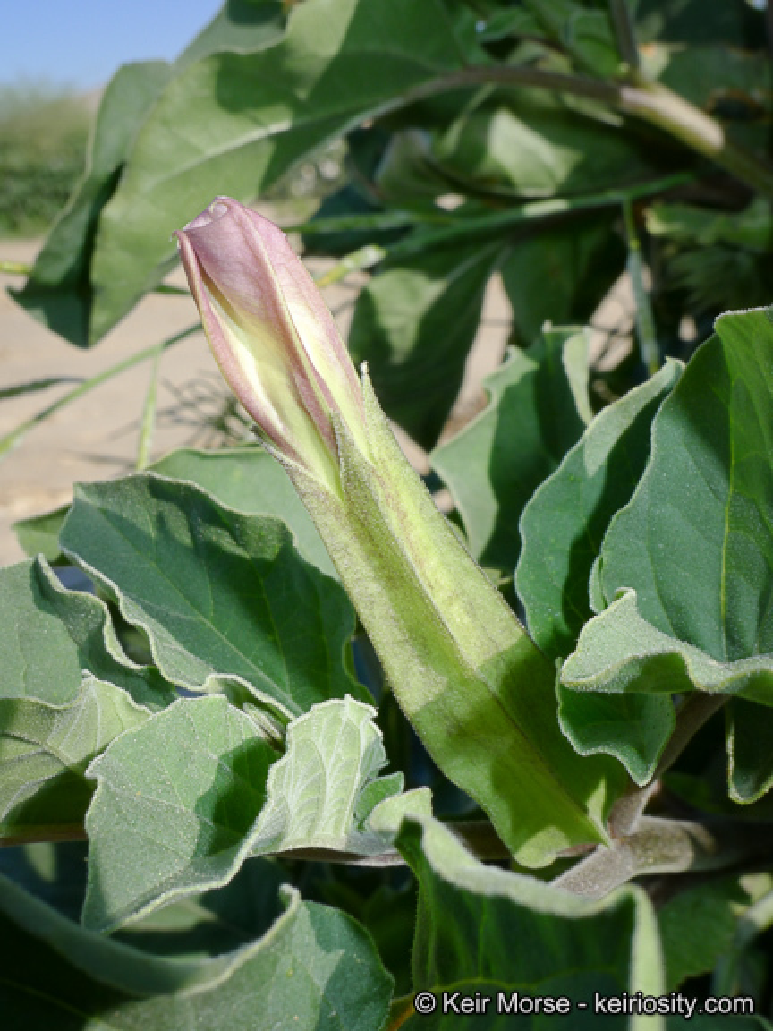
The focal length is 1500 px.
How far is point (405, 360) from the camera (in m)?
0.498
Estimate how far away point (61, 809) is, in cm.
24.8
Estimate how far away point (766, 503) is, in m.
0.242
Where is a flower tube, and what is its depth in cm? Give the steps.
Location: (392, 546)
Endpoints: (204, 213), (564, 847)
Size in the image = sqrt((564 - 204)**2 + (847 - 213)**2) = 729 px
Real size ~ 11.2 cm
Distance = focal length * real size / size in the image = 1500 * 11.2 / 729 = 23.0 cm
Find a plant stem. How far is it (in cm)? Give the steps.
Location: (641, 296)
Endpoints: (627, 201), (654, 374)
Size in the image = sqrt((654 - 627)**2 + (374 - 201)**2) = 175 px
Real size ~ 4.8 cm
Distance = focal length * real size / size in the image = 1500 * 4.8 / 175 = 41.1 cm
